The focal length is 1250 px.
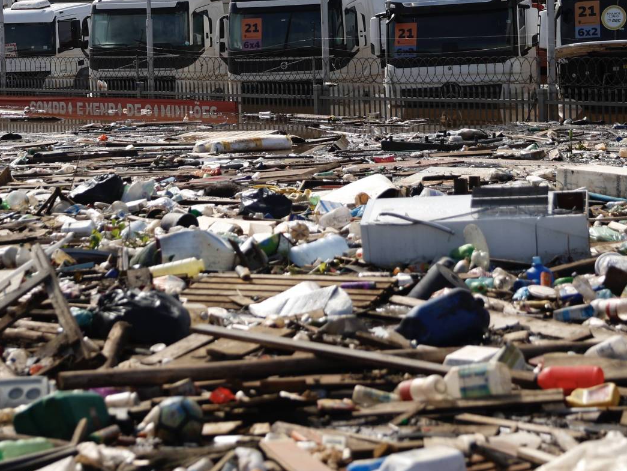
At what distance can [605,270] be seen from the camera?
7.59 m

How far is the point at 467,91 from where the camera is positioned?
25.1 meters

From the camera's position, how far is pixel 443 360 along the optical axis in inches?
221

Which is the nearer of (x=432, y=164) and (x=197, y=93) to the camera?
(x=432, y=164)

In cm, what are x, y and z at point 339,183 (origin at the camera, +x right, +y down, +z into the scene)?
(26, -53, 1280)

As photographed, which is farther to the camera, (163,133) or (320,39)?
(320,39)

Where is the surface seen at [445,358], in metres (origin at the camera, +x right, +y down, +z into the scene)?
(0.58, 0.54, 5.61)

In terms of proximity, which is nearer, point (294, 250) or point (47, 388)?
point (47, 388)

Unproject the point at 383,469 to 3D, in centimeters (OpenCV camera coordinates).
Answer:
(22, 76, 415)

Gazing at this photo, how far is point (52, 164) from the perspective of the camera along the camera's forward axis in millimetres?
15466

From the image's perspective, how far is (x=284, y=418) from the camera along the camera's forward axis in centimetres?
491

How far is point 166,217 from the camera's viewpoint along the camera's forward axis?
31.8 feet

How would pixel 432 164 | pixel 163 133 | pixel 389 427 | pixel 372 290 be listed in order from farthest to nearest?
pixel 163 133 → pixel 432 164 → pixel 372 290 → pixel 389 427

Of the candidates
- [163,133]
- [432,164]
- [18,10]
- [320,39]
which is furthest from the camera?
[18,10]

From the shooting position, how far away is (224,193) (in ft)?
38.6

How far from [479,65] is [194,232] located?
17.9 m

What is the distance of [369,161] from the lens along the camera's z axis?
15157 mm

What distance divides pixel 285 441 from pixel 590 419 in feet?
4.02

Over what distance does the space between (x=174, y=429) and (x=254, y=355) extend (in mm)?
980

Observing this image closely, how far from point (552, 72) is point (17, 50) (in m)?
15.2

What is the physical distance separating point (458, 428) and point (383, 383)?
0.65 meters

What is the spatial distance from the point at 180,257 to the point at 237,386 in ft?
9.66

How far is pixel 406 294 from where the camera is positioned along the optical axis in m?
7.23
